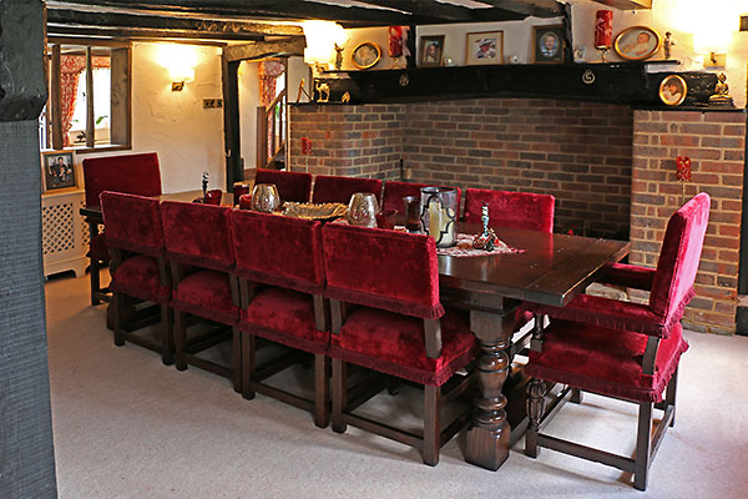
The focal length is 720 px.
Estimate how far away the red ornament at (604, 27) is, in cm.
465.2
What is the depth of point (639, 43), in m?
4.562
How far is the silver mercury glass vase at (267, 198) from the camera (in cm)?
403.5
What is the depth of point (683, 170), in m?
4.363
